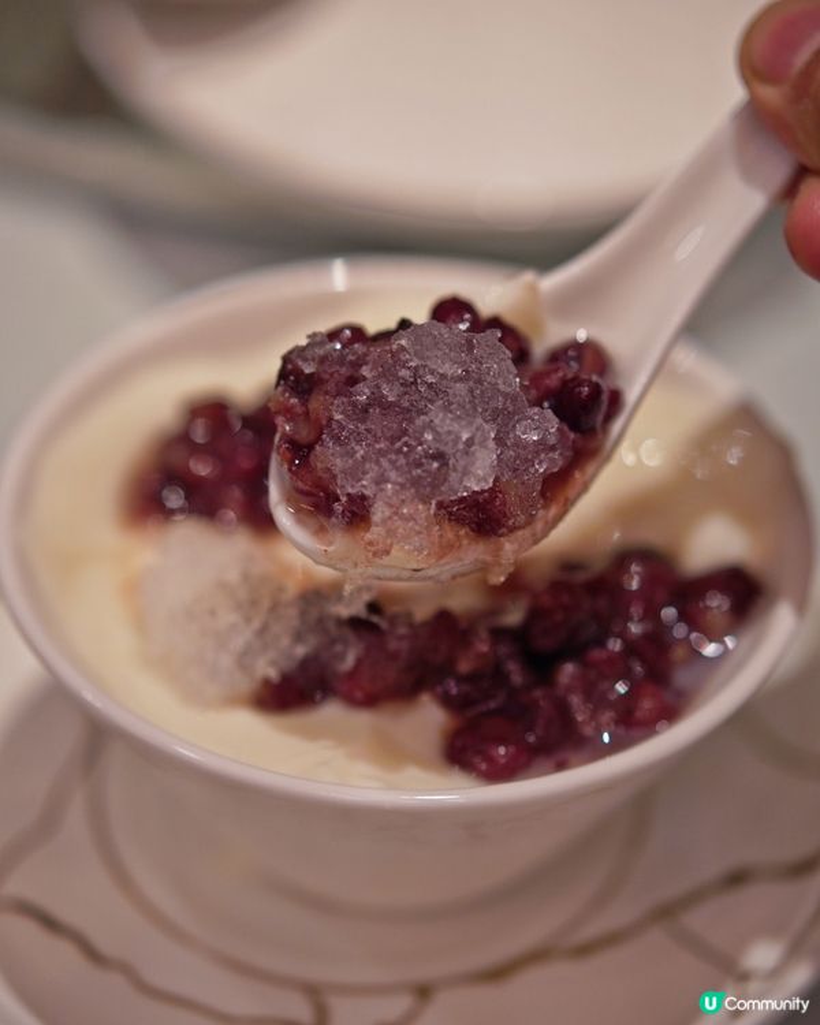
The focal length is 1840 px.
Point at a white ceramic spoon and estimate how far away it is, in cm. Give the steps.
Location: (615, 313)
Opposite edges: (369, 571), (775, 141)
Apparent span = sqrt((775 - 369)^2 + (571 - 141)^2) = 591 px
Actual span: about 8.1 cm
Depth = focal length * actual span / apparent span = 1840 * 8.1 / 591 = 25.2 cm
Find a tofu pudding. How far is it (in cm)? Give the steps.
Location: (298, 606)
Opposite edges: (47, 595), (774, 545)
Apparent span = sqrt((774 - 47)^2 + (595 - 545)^2) = 729 px
Actual span: about 10.1 cm
Depth = focal length * actual span / apparent span = 1840 * 10.1 / 729 = 25.5 cm
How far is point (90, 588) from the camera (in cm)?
25.7
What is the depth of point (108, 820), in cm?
26.6
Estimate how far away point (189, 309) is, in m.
0.290
